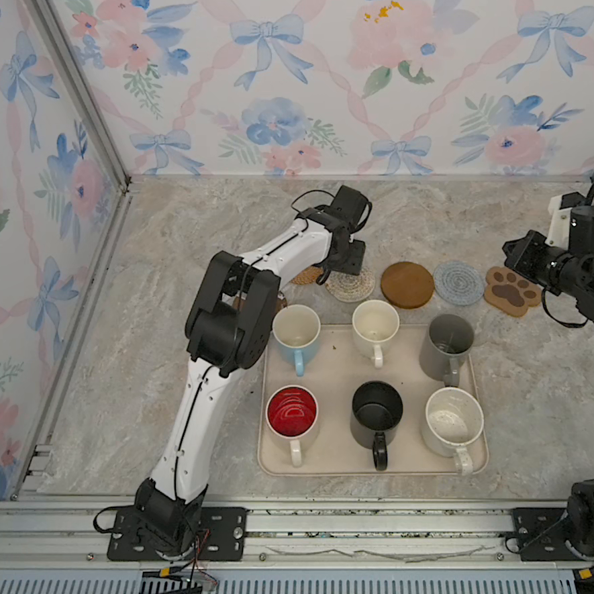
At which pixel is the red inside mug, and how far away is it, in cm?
(292, 410), 84.9 cm
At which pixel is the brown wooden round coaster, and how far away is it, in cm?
(407, 284), 104.2 cm
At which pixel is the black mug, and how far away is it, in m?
(375, 414), 0.860 m
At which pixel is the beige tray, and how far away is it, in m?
(332, 452), 0.833 m
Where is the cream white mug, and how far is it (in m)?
(374, 321), 0.928 m
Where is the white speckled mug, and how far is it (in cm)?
(453, 419), 85.2 cm
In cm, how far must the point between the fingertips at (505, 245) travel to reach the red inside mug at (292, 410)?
45.4
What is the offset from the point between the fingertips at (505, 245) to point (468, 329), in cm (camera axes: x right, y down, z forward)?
-5.9, 14.4, 1.5
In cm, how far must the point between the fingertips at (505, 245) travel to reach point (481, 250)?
26.5
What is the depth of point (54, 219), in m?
0.985
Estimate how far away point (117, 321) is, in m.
0.988
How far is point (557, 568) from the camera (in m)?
0.728
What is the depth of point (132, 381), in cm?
91.1
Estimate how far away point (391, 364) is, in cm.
92.9
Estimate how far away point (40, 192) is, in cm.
93.4
